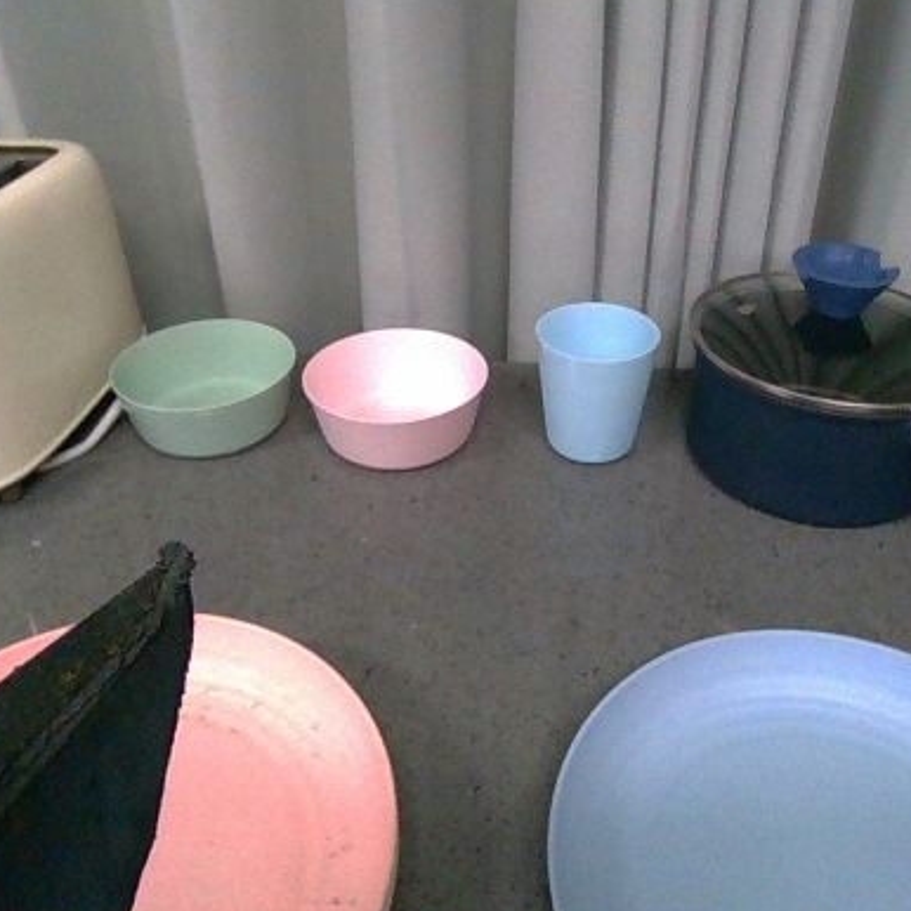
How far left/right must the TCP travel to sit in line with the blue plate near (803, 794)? Right: 12 cm
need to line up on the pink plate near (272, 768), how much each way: Left: 10 cm and down: 26 cm
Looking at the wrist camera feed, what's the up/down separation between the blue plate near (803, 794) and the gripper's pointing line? Down: 27 cm
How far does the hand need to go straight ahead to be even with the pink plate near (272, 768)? 18 cm
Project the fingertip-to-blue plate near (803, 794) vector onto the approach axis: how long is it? 17 cm
